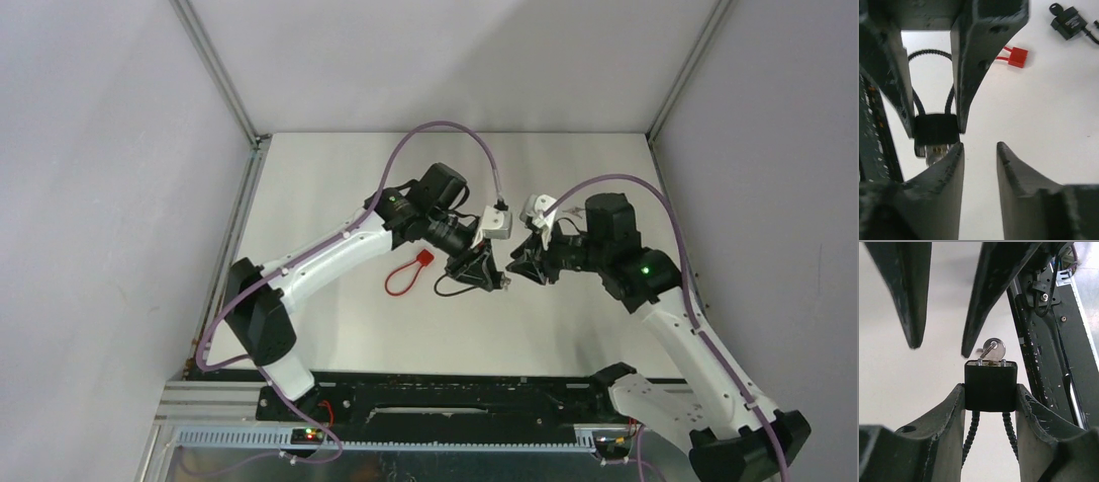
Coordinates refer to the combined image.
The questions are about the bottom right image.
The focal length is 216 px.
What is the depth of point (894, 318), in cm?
35.5
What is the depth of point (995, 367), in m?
0.131
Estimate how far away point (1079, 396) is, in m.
0.391
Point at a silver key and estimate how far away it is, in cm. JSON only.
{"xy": [994, 349], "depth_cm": 13.3}
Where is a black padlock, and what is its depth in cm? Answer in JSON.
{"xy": [990, 384], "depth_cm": 13.3}
